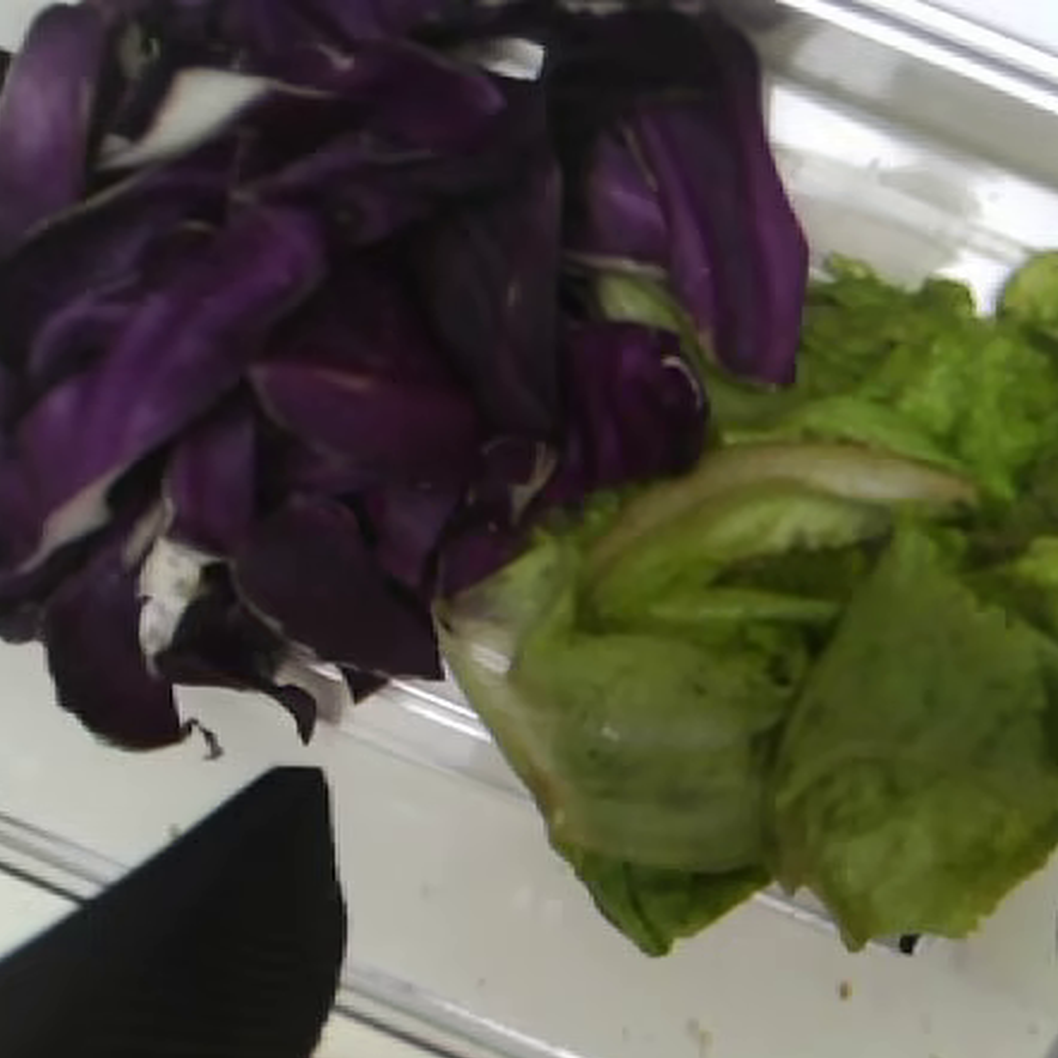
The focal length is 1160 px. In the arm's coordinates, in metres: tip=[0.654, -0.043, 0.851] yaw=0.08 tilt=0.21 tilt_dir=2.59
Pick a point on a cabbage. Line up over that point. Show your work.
Cabbage: at (295, 360)
Spot straight below the gripper: (746, 726)
Gap right in the image: about -0.057 m
Gap up in the image: about 0.046 m
Image right, in the arm's axes = (cos(yaw), sin(yaw)) = (cos(0.08), sin(0.08)) = (0.997, 0.080)
Image up, in the arm's axes = (-sin(yaw), cos(yaw)) = (-0.080, 0.997)
Move = gap right * image right + gap up * image up = -0.057 * (0.997, 0.080) + 0.046 * (-0.080, 0.997) = (-0.061, 0.041) m
Goal = tip + move = (0.654, -0.043) + (-0.061, 0.041) = (0.593, -0.002) m
Length of the move = sqrt((-0.061)^2 + 0.041^2) = 0.073 m
Already lined up (within 0.02 m)? 0.073 >= 0.02, so no
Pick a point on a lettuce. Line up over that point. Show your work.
Lettuce: at (891, 695)
Spot straight below the gripper: (746, 726)
Gap right in the image: about 0.018 m
Gap up in the image: about 0.008 m
Image right, in the arm's axes = (cos(yaw), sin(yaw)) = (cos(0.08), sin(0.08)) = (0.997, 0.080)
Image up, in the arm's axes = (-sin(yaw), cos(yaw)) = (-0.080, 0.997)
Move = gap right * image right + gap up * image up = 0.018 * (0.997, 0.080) + 0.008 * (-0.080, 0.997) = (0.017, 0.009) m
Goal = tip + move = (0.654, -0.043) + (0.017, 0.009) = (0.671, -0.034) m
Length of the move = sqrt(0.017^2 + 0.009^2) = 0.019 m
Already lined up (within 0.02 m)? 0.019 < 0.02, so yes
